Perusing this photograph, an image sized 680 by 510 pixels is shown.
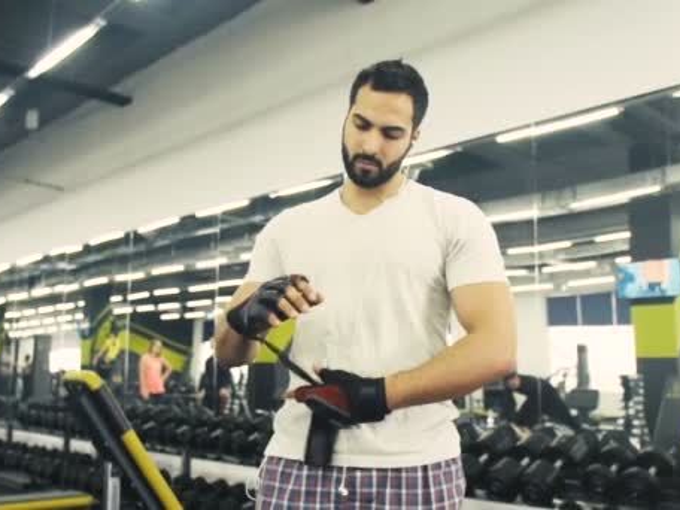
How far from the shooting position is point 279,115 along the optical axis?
16.5 ft

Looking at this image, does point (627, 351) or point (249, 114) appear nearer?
point (627, 351)

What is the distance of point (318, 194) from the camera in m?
4.53

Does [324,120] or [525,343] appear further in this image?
[324,120]

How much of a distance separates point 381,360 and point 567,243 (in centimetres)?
254

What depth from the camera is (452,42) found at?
3.96 meters

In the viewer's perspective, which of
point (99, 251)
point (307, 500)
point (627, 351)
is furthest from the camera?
point (99, 251)

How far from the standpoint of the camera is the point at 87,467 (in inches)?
205

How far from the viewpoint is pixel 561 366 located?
11.1 ft

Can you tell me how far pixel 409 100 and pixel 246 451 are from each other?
142 inches

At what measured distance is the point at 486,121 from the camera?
12.2ft

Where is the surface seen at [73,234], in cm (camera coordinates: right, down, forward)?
(-263, -20, 734)

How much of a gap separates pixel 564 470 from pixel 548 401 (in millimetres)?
430

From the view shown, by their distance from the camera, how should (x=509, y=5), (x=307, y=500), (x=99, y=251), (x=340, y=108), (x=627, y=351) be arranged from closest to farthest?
1. (x=307, y=500)
2. (x=627, y=351)
3. (x=509, y=5)
4. (x=340, y=108)
5. (x=99, y=251)

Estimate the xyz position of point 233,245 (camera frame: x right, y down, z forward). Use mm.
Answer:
(-745, -68, 5198)

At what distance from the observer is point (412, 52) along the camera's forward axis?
4161 millimetres

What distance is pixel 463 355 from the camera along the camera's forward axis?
0.94 metres

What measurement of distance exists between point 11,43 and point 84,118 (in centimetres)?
140

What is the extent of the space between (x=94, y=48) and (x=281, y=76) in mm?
2028

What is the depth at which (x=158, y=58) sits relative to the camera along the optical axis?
6.38 meters

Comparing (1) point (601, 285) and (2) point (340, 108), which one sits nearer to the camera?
(1) point (601, 285)

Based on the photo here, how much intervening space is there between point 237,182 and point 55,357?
3.40m

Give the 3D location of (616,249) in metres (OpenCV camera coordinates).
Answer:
(1.18, -0.02, 3.18)
